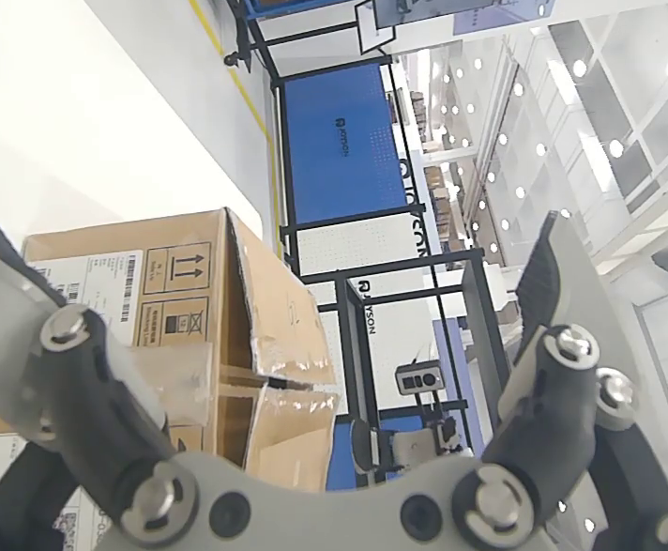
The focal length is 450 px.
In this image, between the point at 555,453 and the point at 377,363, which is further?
the point at 377,363

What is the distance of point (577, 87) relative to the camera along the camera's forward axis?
4.956m

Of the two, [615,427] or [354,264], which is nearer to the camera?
[615,427]

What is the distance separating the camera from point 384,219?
3479 millimetres

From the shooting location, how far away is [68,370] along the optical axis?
0.075 metres

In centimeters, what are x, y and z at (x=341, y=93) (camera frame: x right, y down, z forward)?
(6.4, -161.5, 382.9)

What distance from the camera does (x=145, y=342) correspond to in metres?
0.294

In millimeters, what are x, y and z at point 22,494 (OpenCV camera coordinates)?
(-52, 37, 79)

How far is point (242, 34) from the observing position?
2.902 m

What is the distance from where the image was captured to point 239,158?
9.362ft

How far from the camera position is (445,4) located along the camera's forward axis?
2744mm

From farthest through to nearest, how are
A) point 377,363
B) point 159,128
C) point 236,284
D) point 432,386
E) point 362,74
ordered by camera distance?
1. point 362,74
2. point 377,363
3. point 432,386
4. point 159,128
5. point 236,284

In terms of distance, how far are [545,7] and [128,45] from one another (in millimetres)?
3383

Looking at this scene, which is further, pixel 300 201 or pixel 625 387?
pixel 300 201

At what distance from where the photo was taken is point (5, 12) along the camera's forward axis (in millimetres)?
312

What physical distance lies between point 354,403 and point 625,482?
3.352 feet

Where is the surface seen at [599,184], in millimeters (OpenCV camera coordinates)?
(3022, -1014, 4973)

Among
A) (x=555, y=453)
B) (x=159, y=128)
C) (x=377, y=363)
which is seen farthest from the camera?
(x=377, y=363)

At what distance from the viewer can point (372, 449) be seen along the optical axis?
1.974ft

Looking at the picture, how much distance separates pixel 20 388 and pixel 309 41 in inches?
160.67

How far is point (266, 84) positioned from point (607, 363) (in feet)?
13.469

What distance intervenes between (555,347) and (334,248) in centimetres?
340.4

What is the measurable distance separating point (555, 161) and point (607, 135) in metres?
0.758
